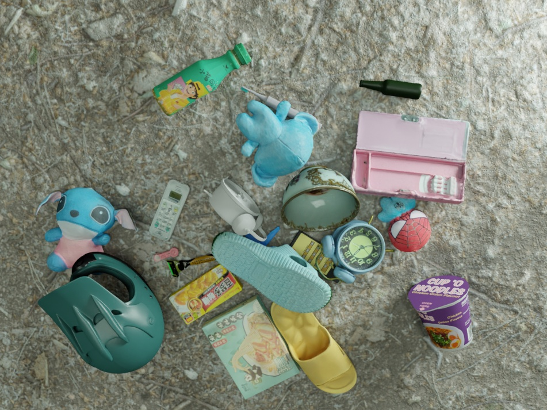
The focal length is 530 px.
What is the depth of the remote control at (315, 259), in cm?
115.2
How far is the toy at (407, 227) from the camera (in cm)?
110.6
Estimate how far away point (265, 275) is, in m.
1.093
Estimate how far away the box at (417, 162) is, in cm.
109.9
